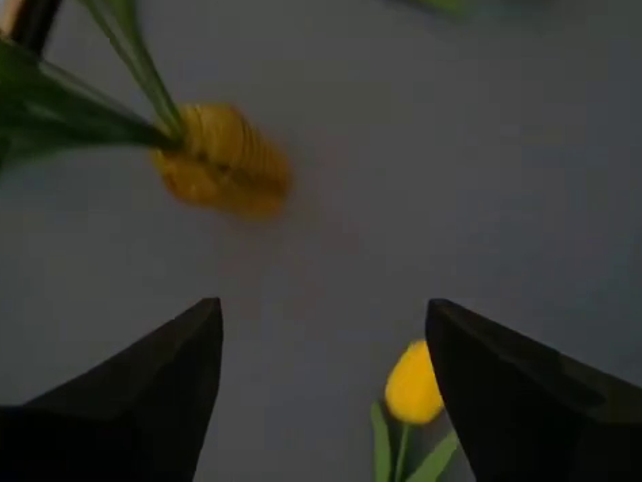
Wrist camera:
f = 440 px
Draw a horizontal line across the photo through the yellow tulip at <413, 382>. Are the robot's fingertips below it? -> No.
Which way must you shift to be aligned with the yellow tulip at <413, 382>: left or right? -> Horizontally, the yellow tulip at <413, 382> is offset from the gripper to the right.
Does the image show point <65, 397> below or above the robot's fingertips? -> Point <65, 397> appears below the robot's fingertips in the image.
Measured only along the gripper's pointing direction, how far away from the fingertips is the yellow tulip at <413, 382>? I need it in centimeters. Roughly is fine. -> Measured along the approach axis, the fingertips are short of the yellow tulip at <413, 382> by 10 centimeters.
